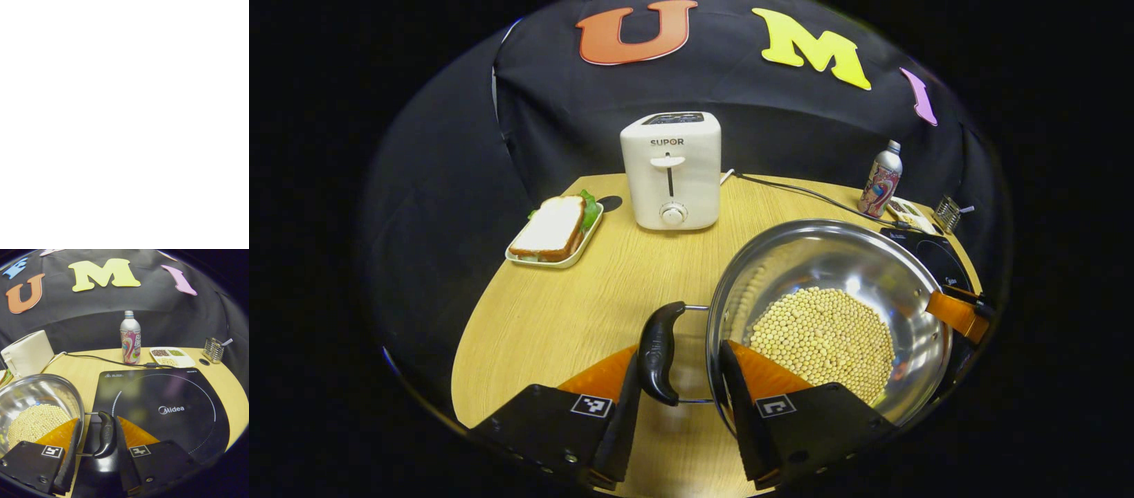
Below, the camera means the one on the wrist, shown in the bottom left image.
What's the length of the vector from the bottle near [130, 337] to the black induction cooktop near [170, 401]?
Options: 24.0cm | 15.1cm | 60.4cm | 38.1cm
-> 24.0cm
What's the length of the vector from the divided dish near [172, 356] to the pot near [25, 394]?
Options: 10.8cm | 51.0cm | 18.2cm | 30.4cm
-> 51.0cm
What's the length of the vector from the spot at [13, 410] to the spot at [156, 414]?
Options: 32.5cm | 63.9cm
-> 32.5cm
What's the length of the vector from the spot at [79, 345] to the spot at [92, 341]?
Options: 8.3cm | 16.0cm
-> 8.3cm
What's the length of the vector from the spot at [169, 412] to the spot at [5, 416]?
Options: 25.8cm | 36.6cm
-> 36.6cm
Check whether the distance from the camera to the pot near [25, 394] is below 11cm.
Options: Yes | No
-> No
